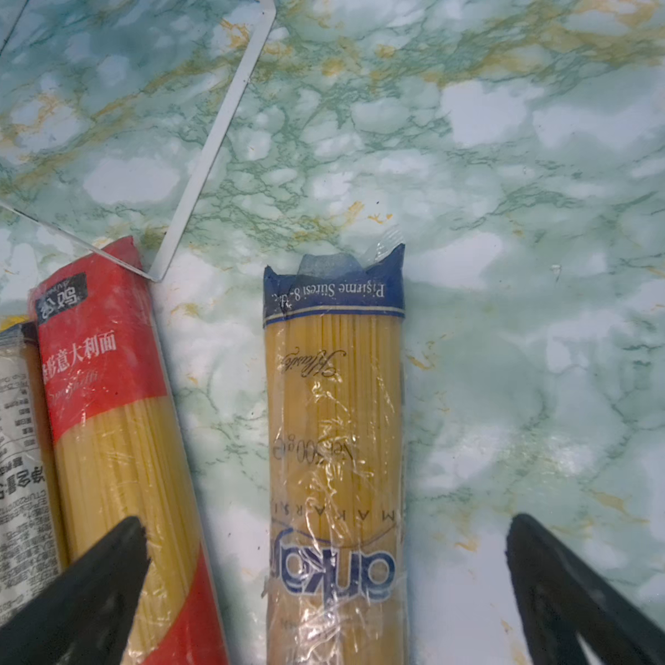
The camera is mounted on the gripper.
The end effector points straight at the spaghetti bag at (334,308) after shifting 0.7 centimeters right and 1.6 centimeters up.
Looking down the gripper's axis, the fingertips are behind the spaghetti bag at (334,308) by 9.6 centimeters.
